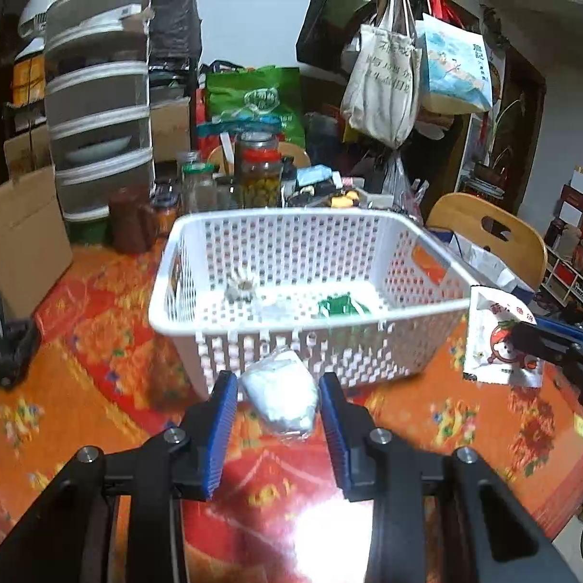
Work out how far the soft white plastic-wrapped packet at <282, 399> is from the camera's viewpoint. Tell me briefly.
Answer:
Close to 10.5 cm.
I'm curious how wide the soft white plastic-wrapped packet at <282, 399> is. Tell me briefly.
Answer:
Best guess: 2.6 cm.
